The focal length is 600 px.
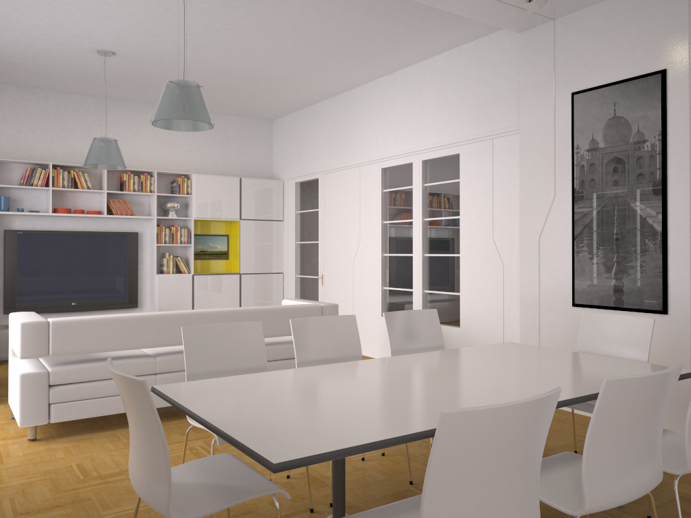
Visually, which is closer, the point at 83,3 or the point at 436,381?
the point at 436,381

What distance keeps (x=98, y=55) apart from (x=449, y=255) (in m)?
4.44

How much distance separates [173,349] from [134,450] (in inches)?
112

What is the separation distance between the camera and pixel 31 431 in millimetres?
4186

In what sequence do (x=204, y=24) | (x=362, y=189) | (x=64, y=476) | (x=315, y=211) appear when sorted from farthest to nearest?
1. (x=315, y=211)
2. (x=362, y=189)
3. (x=204, y=24)
4. (x=64, y=476)

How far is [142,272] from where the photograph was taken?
8590mm

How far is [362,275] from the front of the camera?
7.75m

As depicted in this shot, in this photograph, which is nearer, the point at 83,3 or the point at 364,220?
the point at 83,3

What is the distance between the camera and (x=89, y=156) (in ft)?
20.7

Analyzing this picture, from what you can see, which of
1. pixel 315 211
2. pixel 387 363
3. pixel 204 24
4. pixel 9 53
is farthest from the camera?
pixel 315 211

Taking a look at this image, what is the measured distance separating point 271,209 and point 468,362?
6.52 meters

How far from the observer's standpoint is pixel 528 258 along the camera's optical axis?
5.35 m

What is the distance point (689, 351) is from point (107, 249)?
7026 mm

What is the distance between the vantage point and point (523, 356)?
347 centimetres

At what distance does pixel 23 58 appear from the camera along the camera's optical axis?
22.0 ft

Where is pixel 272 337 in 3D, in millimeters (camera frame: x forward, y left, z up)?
(5636, 683, -859)

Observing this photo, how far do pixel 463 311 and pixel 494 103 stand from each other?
2132 millimetres

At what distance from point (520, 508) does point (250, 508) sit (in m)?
1.78

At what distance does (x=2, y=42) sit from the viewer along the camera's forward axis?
244 inches

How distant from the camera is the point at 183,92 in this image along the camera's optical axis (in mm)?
4223

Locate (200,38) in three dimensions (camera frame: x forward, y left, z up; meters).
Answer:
(6.06, 1.47, 2.11)

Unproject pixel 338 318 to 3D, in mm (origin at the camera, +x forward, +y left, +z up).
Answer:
(3791, 45, -454)

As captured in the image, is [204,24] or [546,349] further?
[204,24]
